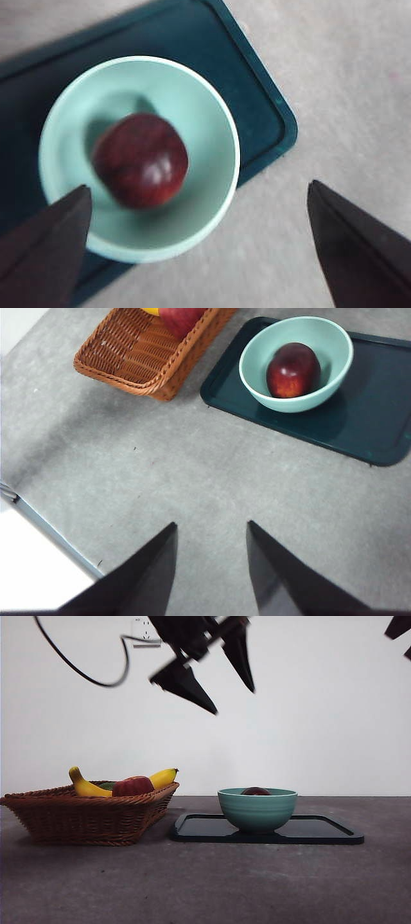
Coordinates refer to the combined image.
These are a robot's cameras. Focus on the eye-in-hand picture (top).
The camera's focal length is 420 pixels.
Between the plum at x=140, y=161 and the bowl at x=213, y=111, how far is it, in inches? 2.5 in
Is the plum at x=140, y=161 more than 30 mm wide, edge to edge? yes
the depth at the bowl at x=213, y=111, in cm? 29.3 cm
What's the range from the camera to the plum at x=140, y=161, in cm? 25.9 cm
